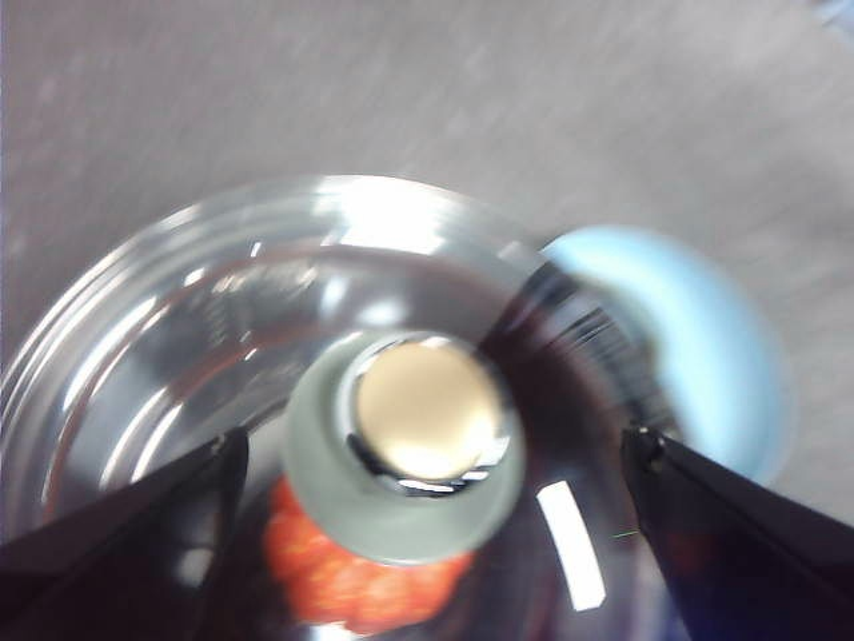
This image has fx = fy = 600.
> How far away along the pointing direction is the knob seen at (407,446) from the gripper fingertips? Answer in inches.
0.6 inches
